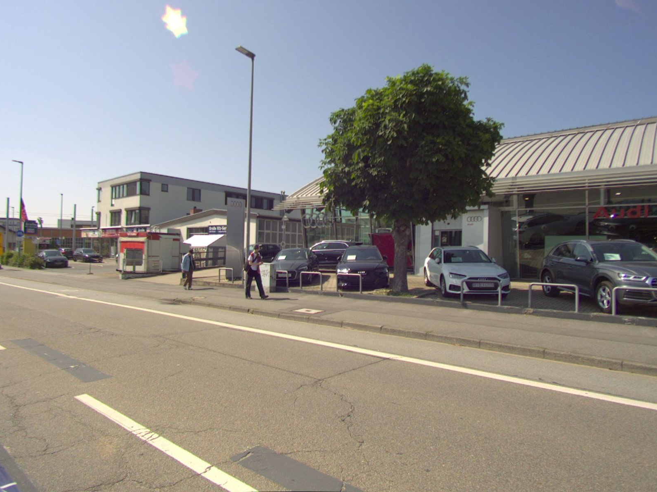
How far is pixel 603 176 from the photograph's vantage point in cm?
1621

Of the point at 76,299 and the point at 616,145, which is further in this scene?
the point at 616,145

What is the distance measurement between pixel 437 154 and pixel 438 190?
7.44 ft

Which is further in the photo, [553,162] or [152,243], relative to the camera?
[152,243]

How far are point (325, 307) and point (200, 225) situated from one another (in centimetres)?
3200

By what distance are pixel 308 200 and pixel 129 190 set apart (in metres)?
36.4

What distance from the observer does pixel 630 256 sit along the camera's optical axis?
33.1ft

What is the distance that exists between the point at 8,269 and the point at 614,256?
131 ft

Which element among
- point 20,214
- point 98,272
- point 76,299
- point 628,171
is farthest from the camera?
point 20,214

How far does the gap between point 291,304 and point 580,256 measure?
7.66 metres

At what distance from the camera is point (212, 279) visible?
19.2m

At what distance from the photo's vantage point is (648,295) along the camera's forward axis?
9006 millimetres

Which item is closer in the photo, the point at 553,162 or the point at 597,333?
the point at 597,333

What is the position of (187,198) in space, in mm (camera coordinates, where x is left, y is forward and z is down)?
(20015, 57009, -6580)

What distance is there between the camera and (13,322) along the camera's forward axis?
822 cm

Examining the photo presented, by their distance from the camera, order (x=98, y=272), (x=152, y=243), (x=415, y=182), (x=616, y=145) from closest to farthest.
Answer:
1. (x=415, y=182)
2. (x=616, y=145)
3. (x=152, y=243)
4. (x=98, y=272)

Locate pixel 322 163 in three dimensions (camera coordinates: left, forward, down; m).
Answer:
(0.18, 12.57, -2.46)

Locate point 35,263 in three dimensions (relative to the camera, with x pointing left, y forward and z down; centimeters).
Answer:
(2438, 3258, 142)

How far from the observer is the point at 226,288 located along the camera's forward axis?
16712 mm

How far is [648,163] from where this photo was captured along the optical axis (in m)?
15.1

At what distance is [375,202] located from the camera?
12635 mm

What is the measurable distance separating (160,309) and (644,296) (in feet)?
37.1

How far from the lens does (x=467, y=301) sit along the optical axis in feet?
36.1
